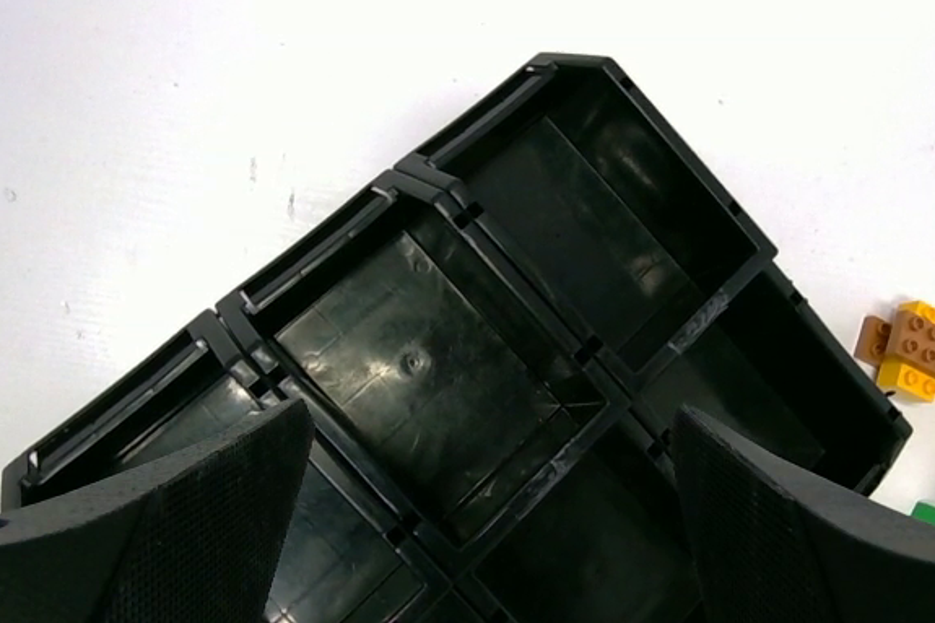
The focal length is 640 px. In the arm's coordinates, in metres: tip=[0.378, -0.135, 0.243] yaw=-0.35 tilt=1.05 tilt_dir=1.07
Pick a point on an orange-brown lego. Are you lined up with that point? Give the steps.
Orange-brown lego: at (926, 345)
Spot straight below the gripper: (411, 424)
Error right in the image ≈ 0.337 m
Error up in the image ≈ 0.055 m
Image right, in the arm's axes = (cos(yaw), sin(yaw)) = (cos(-0.35), sin(-0.35)) = (0.939, -0.343)
Image up, in the arm's axes = (-sin(yaw), cos(yaw)) = (0.343, 0.939)
Move = error right × image right + error up × image up = 0.337 × (0.939, -0.343) + 0.055 × (0.343, 0.939) = (0.335, -0.064) m
Goal = tip + move = (0.378, -0.135) + (0.335, -0.064) = (0.713, -0.199) m
Distance to move = √(0.335² + (-0.064)²) = 0.341 m
Lined up (within 0.02 m)? 0.341 ≥ 0.02, so no
